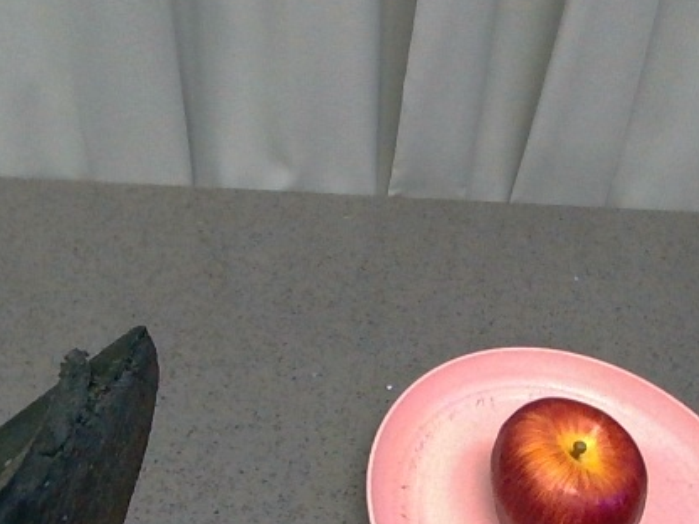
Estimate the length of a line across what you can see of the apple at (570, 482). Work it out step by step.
Physical size ≈ 7.8 cm
Opposite edges: (491, 482), (646, 482)
Size in pixels = 646 − 491 = 155 px
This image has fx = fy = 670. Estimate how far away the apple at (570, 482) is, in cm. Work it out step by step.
Depth = focal length × physical size / size in pixels = 670 × 7.8 / 155 = 33.7 cm
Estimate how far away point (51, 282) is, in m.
0.55
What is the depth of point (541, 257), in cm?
62.5
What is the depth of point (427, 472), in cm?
40.8
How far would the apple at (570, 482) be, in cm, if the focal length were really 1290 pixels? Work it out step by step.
Depth = focal length × physical size / size in pixels = 1290 × 7.8 / 155 = 64.9 cm
